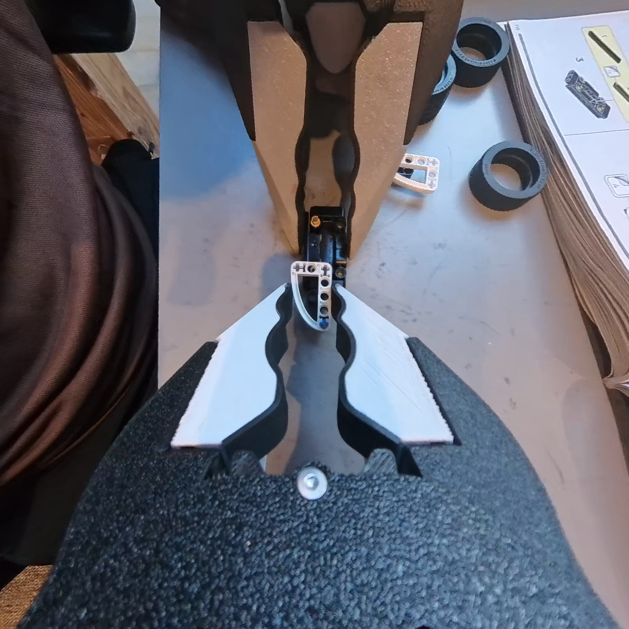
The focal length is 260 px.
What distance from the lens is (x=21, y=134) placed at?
0.16 meters

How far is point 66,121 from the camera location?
0.18 metres

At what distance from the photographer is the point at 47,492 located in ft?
0.69

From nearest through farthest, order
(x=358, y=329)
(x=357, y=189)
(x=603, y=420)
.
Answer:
(x=358, y=329) < (x=357, y=189) < (x=603, y=420)

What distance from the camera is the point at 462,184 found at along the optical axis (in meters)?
0.18

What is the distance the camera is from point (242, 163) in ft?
0.60

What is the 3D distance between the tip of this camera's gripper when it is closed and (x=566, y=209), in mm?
168

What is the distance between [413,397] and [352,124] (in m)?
0.12

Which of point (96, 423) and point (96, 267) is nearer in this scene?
point (96, 267)

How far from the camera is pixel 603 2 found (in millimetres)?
205

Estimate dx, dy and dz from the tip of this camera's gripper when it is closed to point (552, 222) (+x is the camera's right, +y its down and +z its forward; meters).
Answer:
(0.159, -0.047, 0.023)

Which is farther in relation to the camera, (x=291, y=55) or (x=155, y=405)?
(x=291, y=55)

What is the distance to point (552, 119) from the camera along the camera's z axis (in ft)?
0.56

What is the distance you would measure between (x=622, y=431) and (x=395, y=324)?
145mm

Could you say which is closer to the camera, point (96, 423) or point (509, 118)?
point (509, 118)

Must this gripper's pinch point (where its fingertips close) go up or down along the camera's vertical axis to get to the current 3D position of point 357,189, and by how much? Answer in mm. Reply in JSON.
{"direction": "up", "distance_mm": 50}

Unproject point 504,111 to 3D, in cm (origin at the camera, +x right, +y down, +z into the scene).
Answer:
(13.7, -14.7, 19.0)

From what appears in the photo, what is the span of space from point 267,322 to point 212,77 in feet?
0.68

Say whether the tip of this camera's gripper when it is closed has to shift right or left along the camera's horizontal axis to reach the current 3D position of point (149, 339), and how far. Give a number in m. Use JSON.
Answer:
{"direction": "left", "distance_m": 0.159}

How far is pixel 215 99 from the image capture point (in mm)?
191

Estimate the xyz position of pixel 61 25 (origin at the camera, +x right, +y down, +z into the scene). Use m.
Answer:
(-0.210, -0.241, 0.219)

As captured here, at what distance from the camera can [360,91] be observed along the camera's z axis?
11.4cm

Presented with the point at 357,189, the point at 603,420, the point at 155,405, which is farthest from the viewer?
the point at 603,420

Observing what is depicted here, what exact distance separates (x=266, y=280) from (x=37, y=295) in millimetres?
146

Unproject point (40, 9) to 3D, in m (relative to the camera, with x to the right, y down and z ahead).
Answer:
(-0.220, -0.246, 0.212)

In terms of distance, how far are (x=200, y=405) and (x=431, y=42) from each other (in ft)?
0.51

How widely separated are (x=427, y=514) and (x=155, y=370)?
271mm
